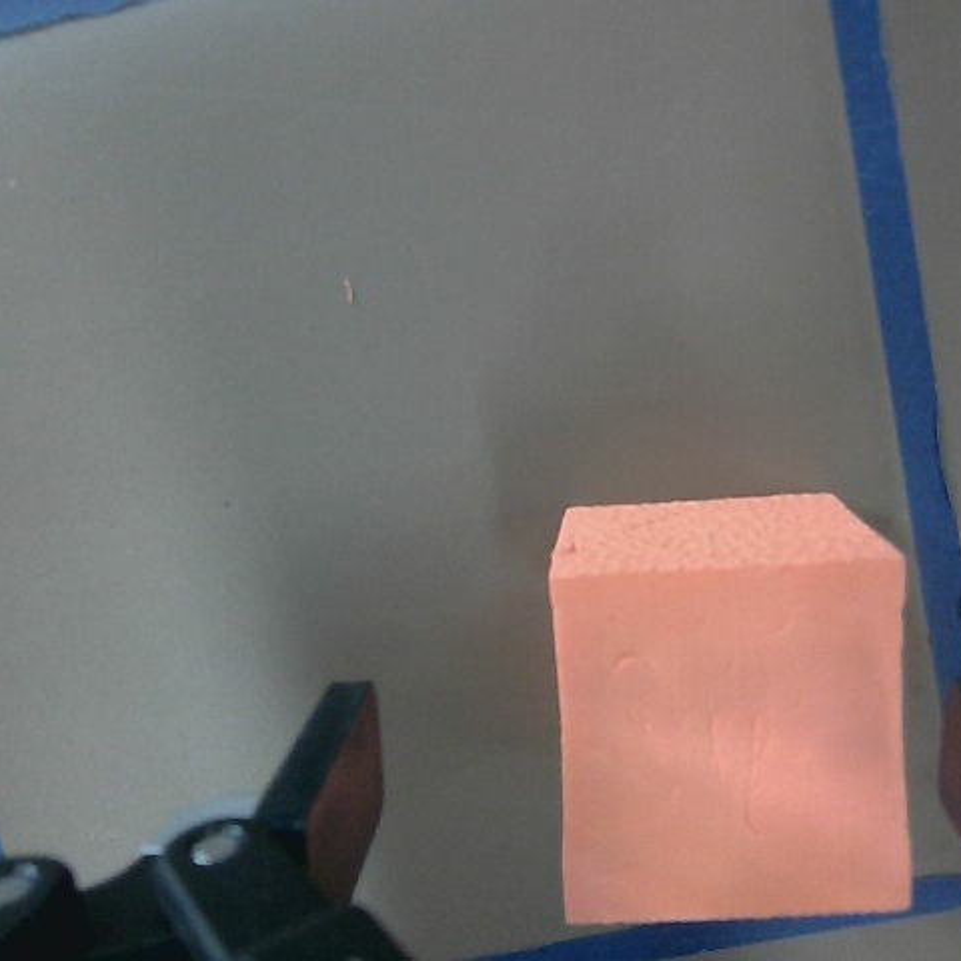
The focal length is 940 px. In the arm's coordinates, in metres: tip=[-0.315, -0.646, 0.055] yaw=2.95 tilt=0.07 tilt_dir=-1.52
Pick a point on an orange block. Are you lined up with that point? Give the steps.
Orange block: pixel (729, 711)
Going straight down, the gripper lands at: (658, 705)
Offset right in the image ~ 0.011 m
Offset up in the image ~ 0.000 m
Image right, in the arm's axes = (cos(yaw), sin(yaw)) = (cos(2.95), sin(2.95)) = (-0.982, 0.190)
Image up, in the arm's axes = (-sin(yaw), cos(yaw)) = (-0.190, -0.982)
Move = offset right * image right + offset up * image up = 0.011 * (-0.982, 0.190) + 0.000 * (-0.190, -0.982) = (-0.011, 0.002) m
Goal = tip + move = (-0.315, -0.646) + (-0.011, 0.002) = (-0.326, -0.644) m
Length of the move = sqrt((-0.011)**2 + 0.002**2) = 0.011 m
Lined up (within 0.02 m)? 0.011 < 0.02, so yes
